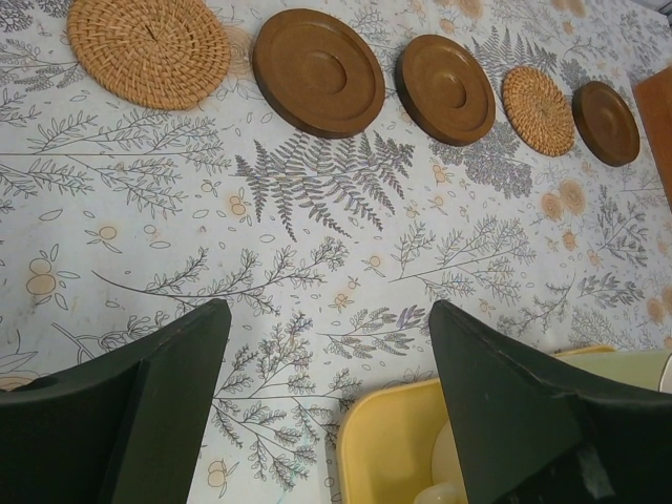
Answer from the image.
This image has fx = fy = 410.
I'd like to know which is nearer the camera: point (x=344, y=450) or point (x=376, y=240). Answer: Point (x=344, y=450)
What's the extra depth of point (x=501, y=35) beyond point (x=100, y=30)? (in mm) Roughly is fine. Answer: Approx. 198mm
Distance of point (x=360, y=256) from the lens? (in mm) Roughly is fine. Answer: Approx. 301mm
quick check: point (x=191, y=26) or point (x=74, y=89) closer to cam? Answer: Point (x=74, y=89)
